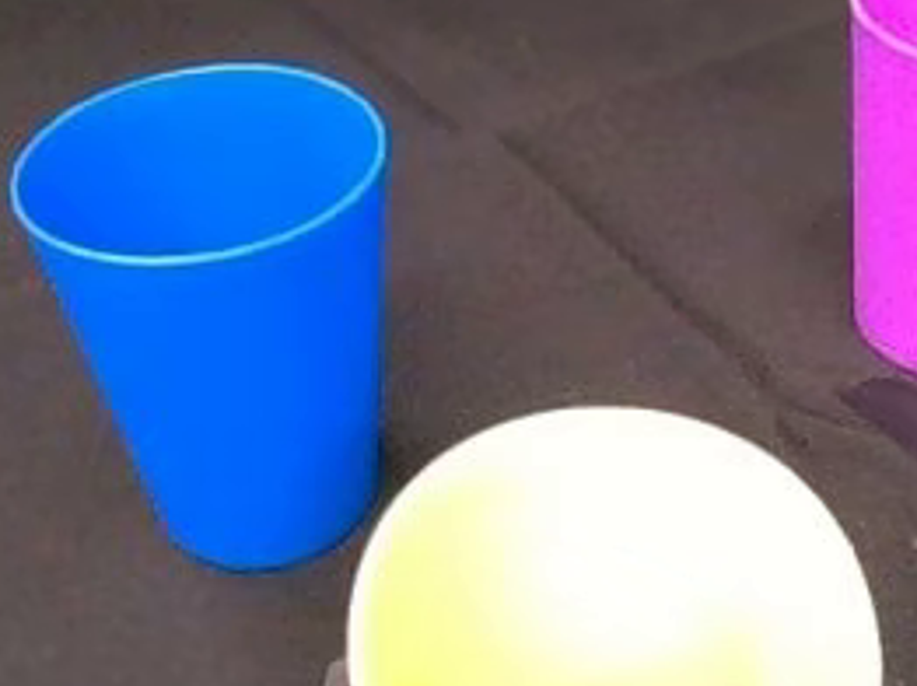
> Wider than 95 mm? I mean the blue cup @ (204, 204).
A: Yes
B: No
B
> Which is farther away in this picture, the yellow-green cup @ (617, 670) or the blue cup @ (204, 204)?
A: the blue cup
B: the yellow-green cup
A
> Quick question, how long is the blue cup @ (204, 204)?
A: 38 mm
B: 59 mm
C: 93 mm
C
> Give the 3D distance separating the blue cup @ (204, 204) and the yellow-green cup @ (617, 670).
A: 18 mm
B: 138 mm
C: 35 mm
D: 70 mm
B
